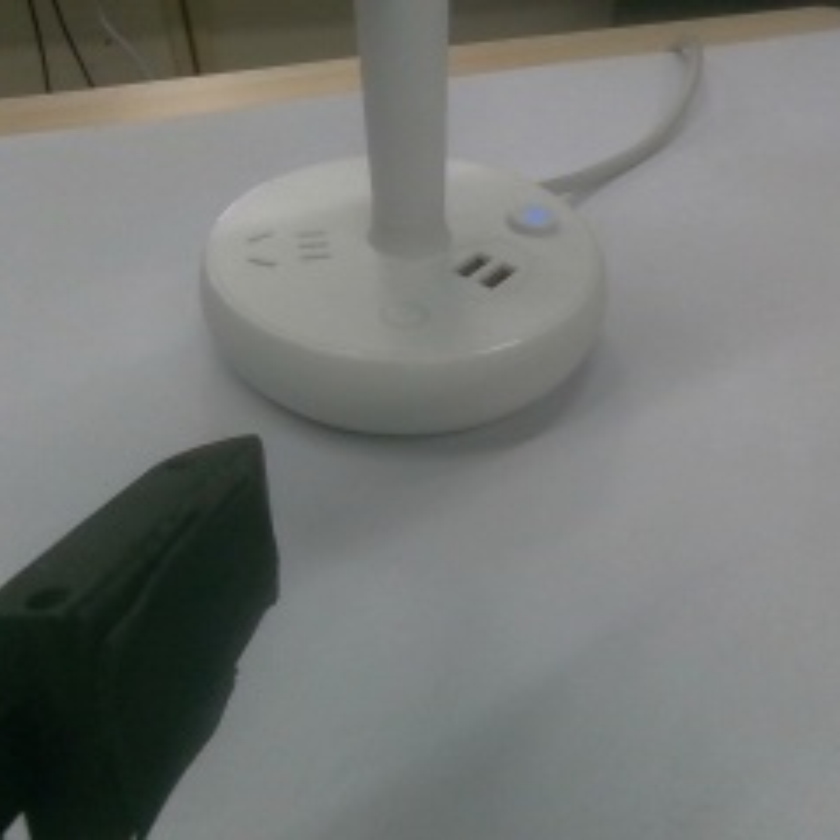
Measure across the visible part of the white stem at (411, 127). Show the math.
Real size ≈ 1.9 cm
Opposite edges: (367, 128), (441, 127)
Size in the image = √((441 − 367)² + (128 − 127)²) = 74 px
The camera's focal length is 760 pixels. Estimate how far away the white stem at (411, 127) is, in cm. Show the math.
Distance from the camera = focal length × real size / size in the image = 760 × 1.9 / 74 = 19.5 cm
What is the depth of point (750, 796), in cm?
14.5
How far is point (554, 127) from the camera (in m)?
0.361
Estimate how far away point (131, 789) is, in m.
0.065
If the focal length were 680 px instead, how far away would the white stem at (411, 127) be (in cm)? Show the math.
Distance from the camera = focal length × real size / size in the image = 680 × 1.9 / 74 = 17.5 cm
